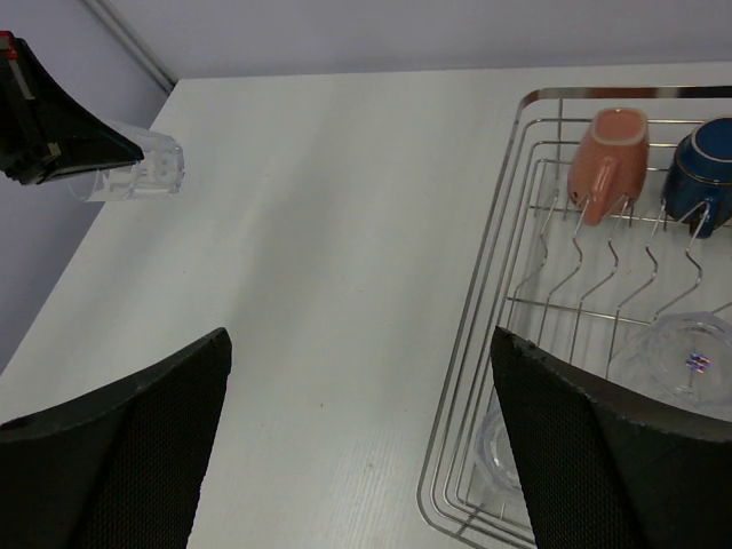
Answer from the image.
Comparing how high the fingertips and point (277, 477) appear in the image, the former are higher.
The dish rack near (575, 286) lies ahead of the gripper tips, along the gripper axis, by 19.9 centimetres.
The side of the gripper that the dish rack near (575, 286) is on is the right.
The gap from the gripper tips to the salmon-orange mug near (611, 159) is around 33.8 centimetres.
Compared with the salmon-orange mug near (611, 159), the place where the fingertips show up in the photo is lower.
